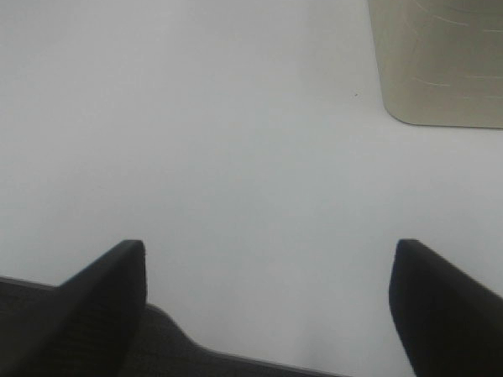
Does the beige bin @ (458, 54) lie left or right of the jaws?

right

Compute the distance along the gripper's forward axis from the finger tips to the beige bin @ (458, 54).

24.6cm

